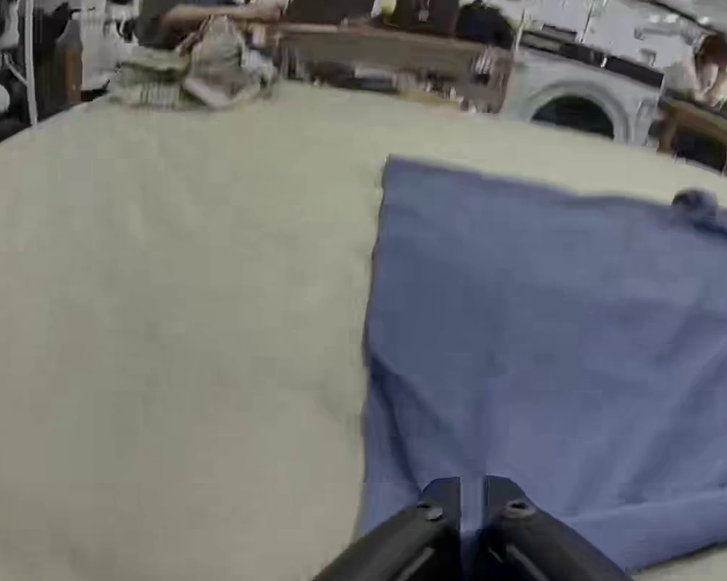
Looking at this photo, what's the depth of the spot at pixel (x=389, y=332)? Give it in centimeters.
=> In camera coordinates, the spot at pixel (x=389, y=332) has a depth of 25.4 centimeters.
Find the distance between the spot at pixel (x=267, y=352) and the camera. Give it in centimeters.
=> The spot at pixel (x=267, y=352) sits 23.8 centimeters from the camera.
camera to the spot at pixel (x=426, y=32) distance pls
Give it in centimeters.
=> Along the camera's viewing axis, the spot at pixel (x=426, y=32) is 119.9 centimeters out.
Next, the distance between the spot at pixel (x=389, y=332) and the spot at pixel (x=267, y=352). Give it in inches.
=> A straight line from the spot at pixel (x=389, y=332) to the spot at pixel (x=267, y=352) would be 3.0 inches long.
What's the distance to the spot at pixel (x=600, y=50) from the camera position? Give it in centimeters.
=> Relative to the camera, the spot at pixel (x=600, y=50) sits at a depth of 111.6 centimeters.
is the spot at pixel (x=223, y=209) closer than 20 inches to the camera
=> yes
